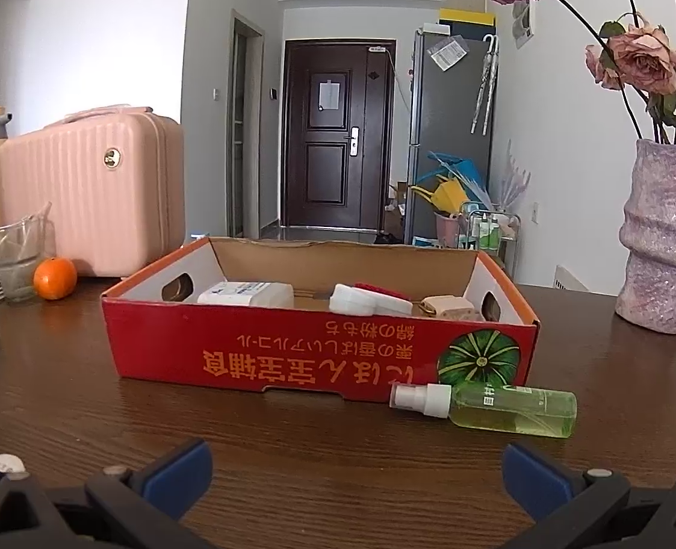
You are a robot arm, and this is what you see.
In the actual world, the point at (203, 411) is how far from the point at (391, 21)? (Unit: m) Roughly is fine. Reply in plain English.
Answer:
The distance from the point at (203, 411) to the point at (391, 21) is 4.8 meters.
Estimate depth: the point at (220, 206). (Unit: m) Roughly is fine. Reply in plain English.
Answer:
Seen from the camera, the point at (220, 206) lies at a depth of 3.5 meters.
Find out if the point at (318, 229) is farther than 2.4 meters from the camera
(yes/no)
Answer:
yes
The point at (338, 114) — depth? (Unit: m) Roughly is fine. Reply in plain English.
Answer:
Measured from the camera, the point at (338, 114) is 4.6 meters away.
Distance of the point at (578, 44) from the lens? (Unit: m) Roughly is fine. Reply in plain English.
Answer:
From the viewpoint of this photo, the point at (578, 44) is 1.2 meters away.
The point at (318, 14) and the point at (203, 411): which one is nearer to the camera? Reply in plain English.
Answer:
Of the point at (203, 411) and the point at (318, 14), the one nearer the lens is the point at (203, 411).
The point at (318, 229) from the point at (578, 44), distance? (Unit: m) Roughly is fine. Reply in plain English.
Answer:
The straight-line distance between the point at (318, 229) and the point at (578, 44) is 3.7 meters.
